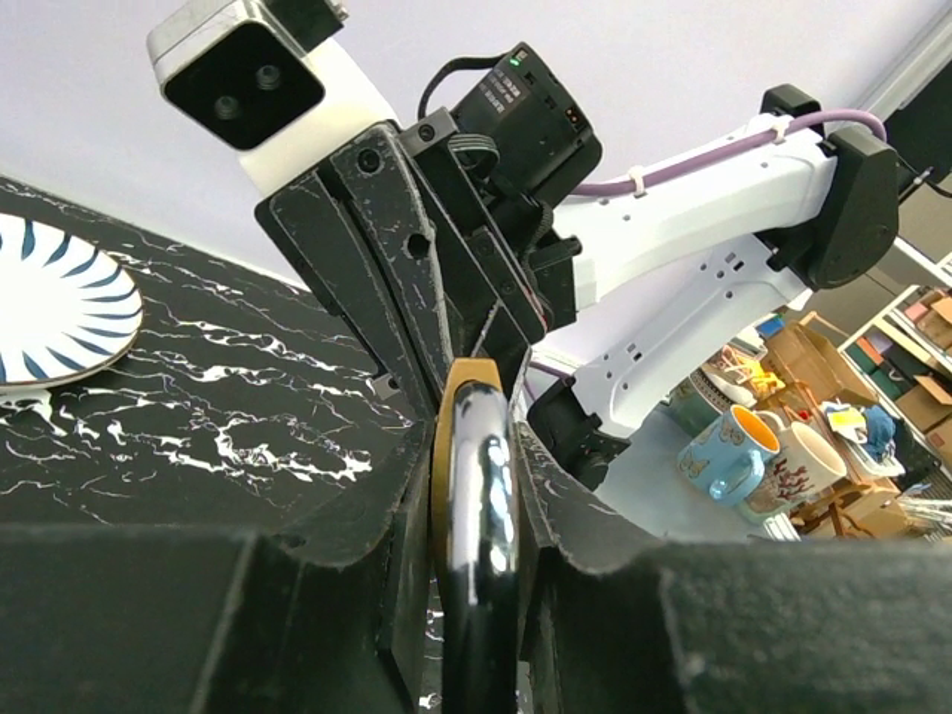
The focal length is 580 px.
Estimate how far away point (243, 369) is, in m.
0.543
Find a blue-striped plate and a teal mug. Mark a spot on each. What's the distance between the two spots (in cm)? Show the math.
Blue-striped plate: at (70, 304), depth: about 48.2 cm
Teal mug: at (725, 457), depth: about 78.8 cm
Difference in the image plane: about 70.3 cm
Depth difference = 78.8 - 48.2 = 30.6 cm
Straight-line distance = sqrt(difference in the image plane^2 + depth difference^2) = sqrt(70.3^2 + 30.6^2) = 76.7 cm
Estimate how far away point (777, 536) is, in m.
0.858
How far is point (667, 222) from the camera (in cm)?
34.2
